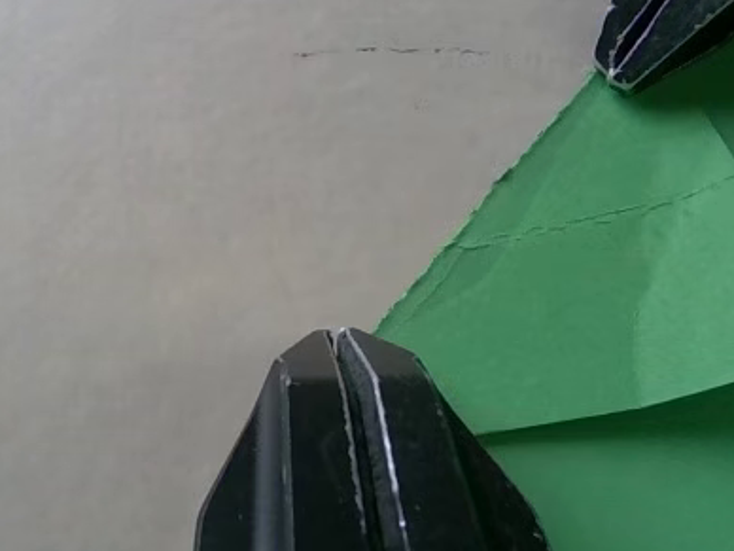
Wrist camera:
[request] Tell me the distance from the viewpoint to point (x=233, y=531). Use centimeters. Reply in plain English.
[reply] It's 6.3 cm away.
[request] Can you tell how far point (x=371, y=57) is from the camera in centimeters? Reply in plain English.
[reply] Point (x=371, y=57) sits about 13.0 cm away.
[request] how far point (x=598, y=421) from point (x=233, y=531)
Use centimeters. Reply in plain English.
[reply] Just about 5.2 cm.
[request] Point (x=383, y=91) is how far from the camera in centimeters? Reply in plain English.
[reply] Close to 12.6 cm.
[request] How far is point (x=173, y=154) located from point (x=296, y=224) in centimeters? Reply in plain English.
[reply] Around 2.5 cm, point to point.
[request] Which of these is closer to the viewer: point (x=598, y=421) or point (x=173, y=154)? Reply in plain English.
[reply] The closer one is point (x=598, y=421).
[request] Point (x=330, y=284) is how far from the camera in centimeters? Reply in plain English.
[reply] It's 10.8 cm away.
